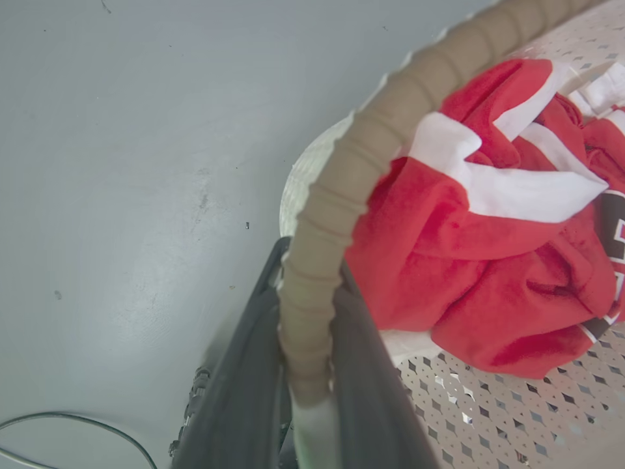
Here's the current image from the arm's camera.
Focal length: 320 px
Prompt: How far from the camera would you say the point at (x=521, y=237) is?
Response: 6.9 inches

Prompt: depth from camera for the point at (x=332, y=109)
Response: 18.1 inches

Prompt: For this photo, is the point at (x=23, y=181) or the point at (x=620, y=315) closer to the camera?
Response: the point at (x=620, y=315)

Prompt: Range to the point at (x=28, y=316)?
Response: 17.9 inches

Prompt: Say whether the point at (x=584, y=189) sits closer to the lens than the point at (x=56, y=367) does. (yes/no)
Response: yes

